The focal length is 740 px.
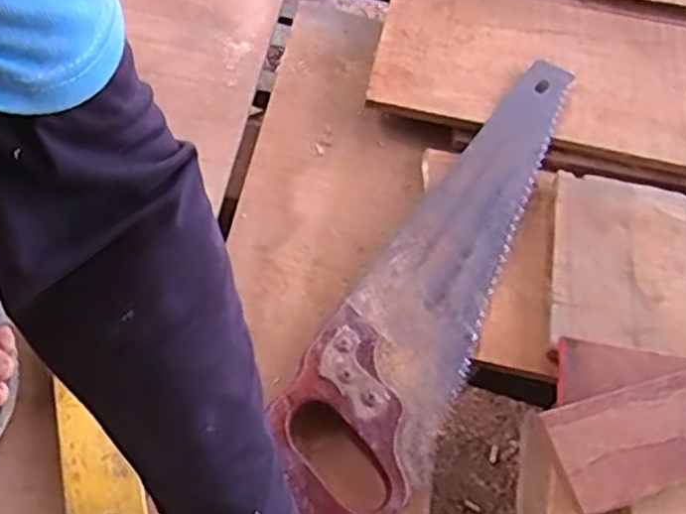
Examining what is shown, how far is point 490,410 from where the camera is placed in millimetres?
1369

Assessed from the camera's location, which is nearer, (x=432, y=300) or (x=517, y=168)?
(x=432, y=300)

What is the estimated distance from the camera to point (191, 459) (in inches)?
13.90

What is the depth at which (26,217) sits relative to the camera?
0.272m

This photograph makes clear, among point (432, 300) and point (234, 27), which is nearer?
point (432, 300)

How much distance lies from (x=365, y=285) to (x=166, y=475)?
24.8 centimetres

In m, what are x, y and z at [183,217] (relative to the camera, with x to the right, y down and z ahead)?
(-0.071, -0.017, 0.318)

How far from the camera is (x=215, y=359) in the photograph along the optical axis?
352 mm

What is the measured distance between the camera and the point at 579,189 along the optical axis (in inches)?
25.27

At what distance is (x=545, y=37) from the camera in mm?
725

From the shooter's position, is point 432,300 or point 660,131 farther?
point 660,131

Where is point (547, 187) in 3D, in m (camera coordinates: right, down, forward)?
(0.168, -0.061, 0.647)

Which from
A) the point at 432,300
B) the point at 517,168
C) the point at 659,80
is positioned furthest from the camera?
the point at 659,80

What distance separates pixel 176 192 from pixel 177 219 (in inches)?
0.51

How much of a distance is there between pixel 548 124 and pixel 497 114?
43 mm

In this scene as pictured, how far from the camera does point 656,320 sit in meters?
0.582

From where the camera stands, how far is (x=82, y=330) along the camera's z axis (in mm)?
327

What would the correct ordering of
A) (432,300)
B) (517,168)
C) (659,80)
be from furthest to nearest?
(659,80), (517,168), (432,300)

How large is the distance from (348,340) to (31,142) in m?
0.331

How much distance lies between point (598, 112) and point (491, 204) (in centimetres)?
15.4

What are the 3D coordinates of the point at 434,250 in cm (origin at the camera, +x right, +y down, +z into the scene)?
(6.9, -0.6, 59.7)

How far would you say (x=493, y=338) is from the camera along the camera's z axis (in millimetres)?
570
